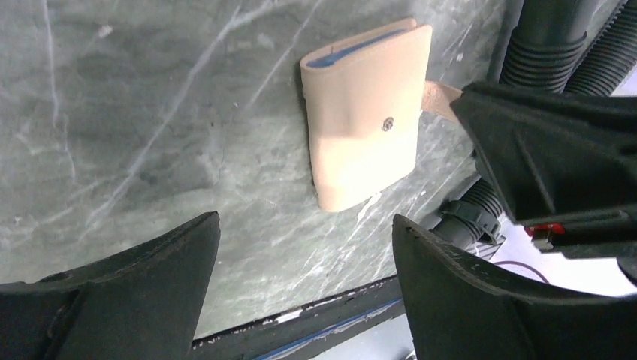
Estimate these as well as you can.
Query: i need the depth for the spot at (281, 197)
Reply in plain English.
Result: From the lens, the spot at (281, 197) is about 205 millimeters away.
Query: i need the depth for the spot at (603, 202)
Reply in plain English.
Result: From the lens, the spot at (603, 202) is about 153 millimeters away.
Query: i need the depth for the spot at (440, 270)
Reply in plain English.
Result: From the lens, the spot at (440, 270) is about 90 millimeters away.
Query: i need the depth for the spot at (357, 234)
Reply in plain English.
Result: From the lens, the spot at (357, 234) is about 299 millimeters away.
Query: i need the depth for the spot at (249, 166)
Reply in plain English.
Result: From the lens, the spot at (249, 166) is about 175 millimeters away.
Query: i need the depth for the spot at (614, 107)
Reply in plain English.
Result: From the lens, the spot at (614, 107) is about 156 millimeters away.
